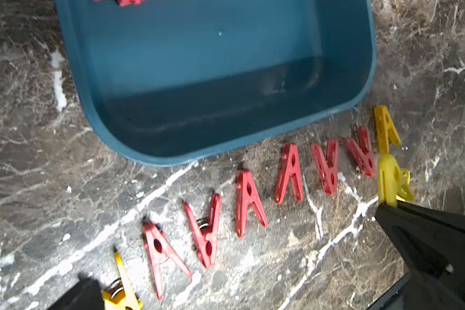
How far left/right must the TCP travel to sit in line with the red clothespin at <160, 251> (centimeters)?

left by 6.9

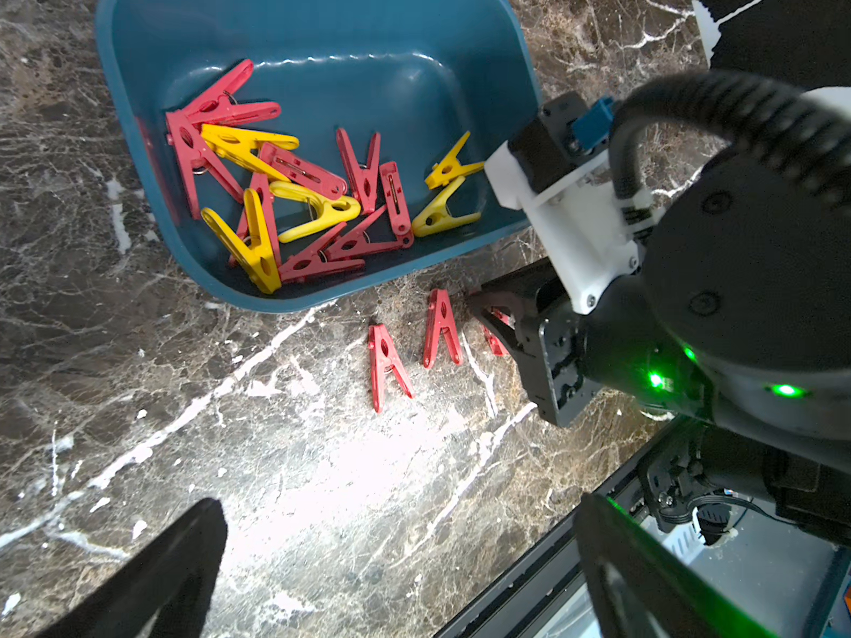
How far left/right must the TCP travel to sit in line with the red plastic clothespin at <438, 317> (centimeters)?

right by 3.2

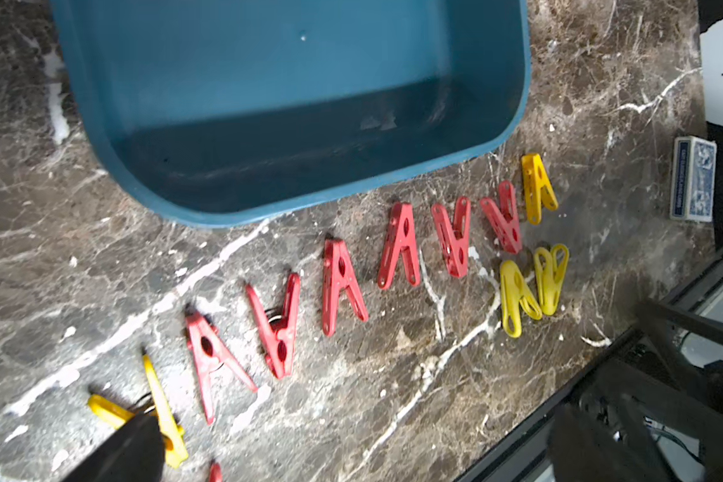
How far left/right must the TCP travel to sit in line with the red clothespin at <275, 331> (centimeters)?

left by 4.4

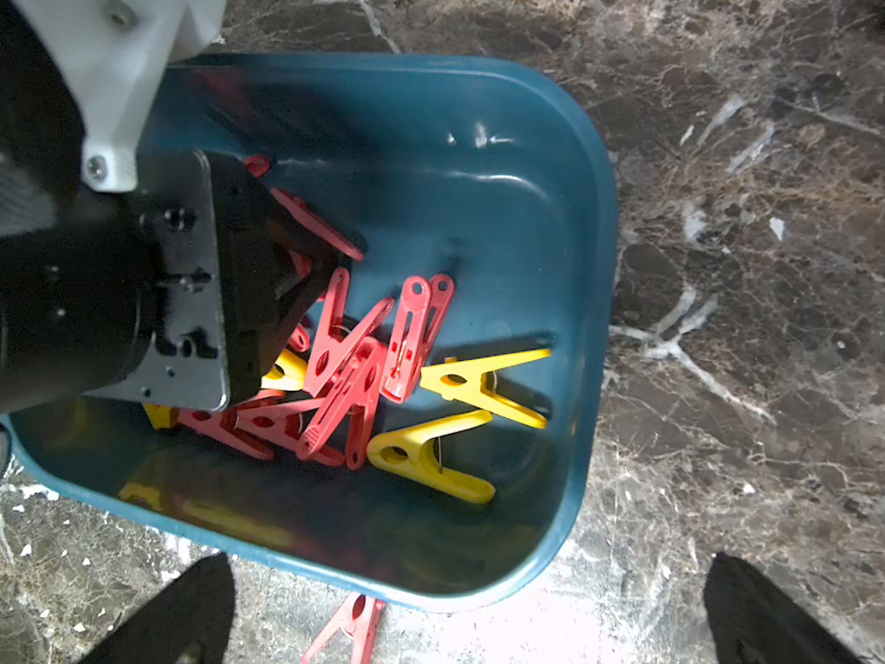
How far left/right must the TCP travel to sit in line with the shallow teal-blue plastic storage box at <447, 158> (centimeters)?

left by 1.0

